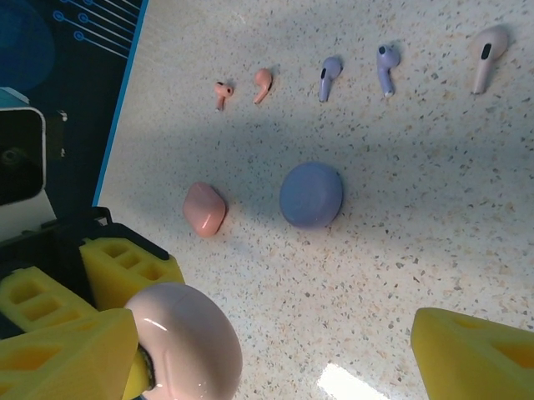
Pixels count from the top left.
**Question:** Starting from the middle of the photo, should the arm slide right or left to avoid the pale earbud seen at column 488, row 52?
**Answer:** Left.

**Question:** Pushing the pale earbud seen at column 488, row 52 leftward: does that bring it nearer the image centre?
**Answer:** Yes.

